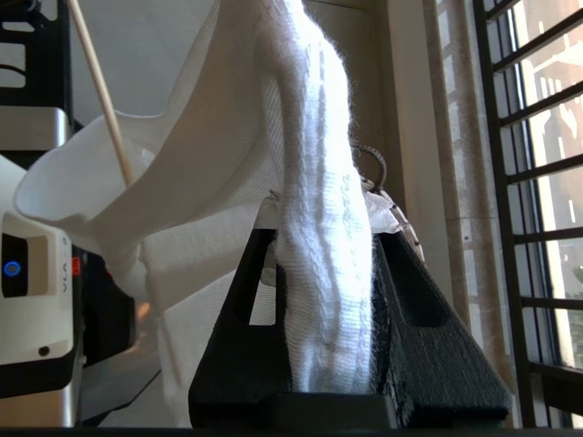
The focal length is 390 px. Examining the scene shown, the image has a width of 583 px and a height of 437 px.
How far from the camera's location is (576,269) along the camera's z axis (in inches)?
30.05

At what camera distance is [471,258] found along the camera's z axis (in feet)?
2.78

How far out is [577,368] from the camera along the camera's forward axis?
762mm

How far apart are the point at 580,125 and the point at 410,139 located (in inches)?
14.85

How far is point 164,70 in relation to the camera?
978 mm

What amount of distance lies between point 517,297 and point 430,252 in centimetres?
21.7

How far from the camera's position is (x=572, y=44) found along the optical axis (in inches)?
30.43

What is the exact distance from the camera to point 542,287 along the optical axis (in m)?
0.82

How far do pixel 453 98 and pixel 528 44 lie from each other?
0.568 feet

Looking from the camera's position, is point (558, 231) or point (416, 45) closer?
point (558, 231)

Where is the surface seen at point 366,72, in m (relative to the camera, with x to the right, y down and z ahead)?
(0.224, -0.435, 1.172)

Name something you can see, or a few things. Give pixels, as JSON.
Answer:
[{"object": "garment", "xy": [319, 181]}]

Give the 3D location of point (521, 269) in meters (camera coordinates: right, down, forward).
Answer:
(0.477, 0.105, 0.812)

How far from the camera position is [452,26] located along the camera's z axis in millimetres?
951

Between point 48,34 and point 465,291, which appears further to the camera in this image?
point 465,291

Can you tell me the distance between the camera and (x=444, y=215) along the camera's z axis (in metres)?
0.92

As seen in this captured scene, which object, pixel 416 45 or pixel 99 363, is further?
pixel 416 45

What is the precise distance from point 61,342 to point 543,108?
910mm
